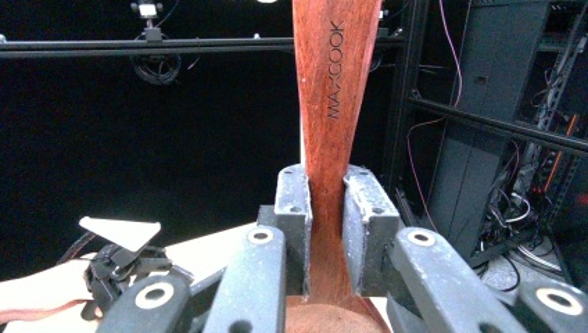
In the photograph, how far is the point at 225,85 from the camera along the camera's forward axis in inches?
39.85

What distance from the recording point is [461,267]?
5.7 centimetres

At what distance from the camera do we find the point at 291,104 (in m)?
1.143

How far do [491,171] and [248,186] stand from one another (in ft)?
3.070

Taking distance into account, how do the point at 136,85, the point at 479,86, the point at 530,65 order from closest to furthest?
the point at 136,85, the point at 530,65, the point at 479,86

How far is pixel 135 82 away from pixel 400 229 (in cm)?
100.2

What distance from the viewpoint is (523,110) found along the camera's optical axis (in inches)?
52.28

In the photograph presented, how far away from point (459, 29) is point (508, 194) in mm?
784

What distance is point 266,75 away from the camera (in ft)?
3.479

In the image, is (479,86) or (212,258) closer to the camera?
(212,258)

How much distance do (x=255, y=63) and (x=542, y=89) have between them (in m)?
1.304

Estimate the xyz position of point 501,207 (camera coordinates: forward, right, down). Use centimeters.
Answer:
(138.6, 96.2, 19.1)

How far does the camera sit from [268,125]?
1.134 metres

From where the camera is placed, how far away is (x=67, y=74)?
821 millimetres

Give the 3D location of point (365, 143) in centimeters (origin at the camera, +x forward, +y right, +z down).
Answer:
(139.4, 33.2, -10.4)

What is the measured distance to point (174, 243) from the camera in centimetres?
113.9

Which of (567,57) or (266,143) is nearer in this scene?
(266,143)
